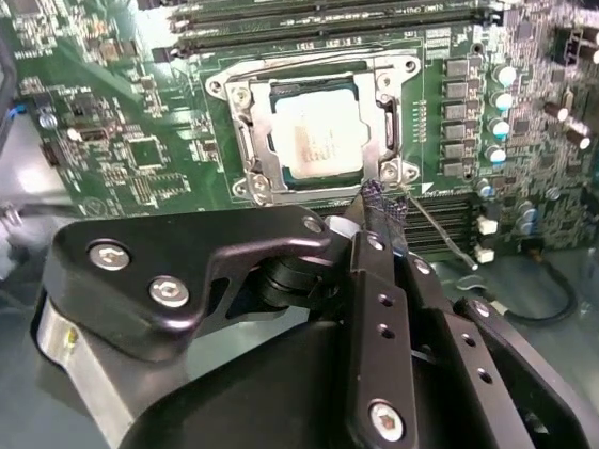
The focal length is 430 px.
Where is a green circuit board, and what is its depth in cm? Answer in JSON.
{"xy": [120, 66], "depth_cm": 19.8}
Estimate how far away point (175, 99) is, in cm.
20.7
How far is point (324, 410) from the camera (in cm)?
6.9
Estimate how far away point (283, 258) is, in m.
0.104
